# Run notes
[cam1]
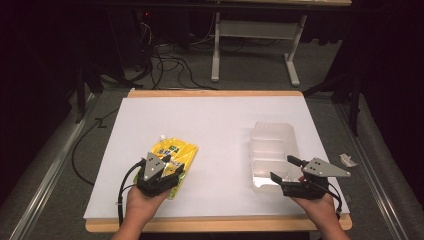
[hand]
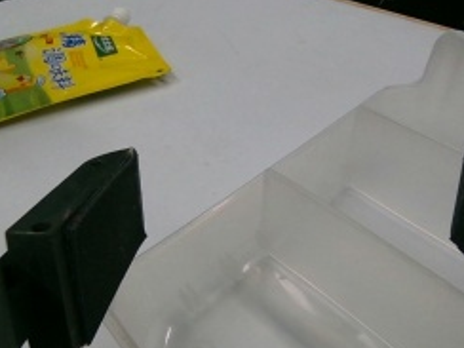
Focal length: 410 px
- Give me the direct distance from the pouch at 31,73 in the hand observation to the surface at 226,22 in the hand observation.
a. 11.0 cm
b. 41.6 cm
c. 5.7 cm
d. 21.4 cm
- d
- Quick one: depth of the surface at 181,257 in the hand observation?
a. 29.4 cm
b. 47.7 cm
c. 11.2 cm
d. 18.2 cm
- d
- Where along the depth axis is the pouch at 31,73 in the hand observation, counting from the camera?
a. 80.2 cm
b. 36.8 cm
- b
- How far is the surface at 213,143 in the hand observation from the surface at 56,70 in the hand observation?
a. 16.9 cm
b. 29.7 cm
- a
